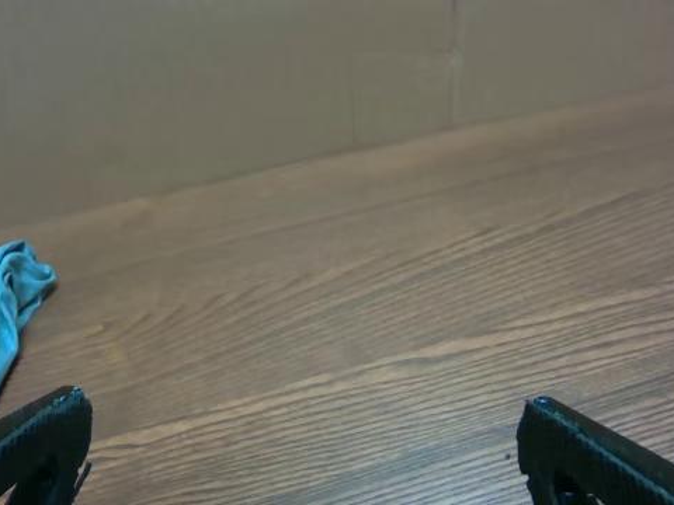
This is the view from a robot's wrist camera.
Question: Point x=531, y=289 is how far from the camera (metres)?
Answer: 0.370 m

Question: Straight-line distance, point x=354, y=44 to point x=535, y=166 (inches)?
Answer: 10.6 in

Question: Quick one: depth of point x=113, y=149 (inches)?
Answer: 21.7 in

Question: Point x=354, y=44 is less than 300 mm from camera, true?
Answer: no

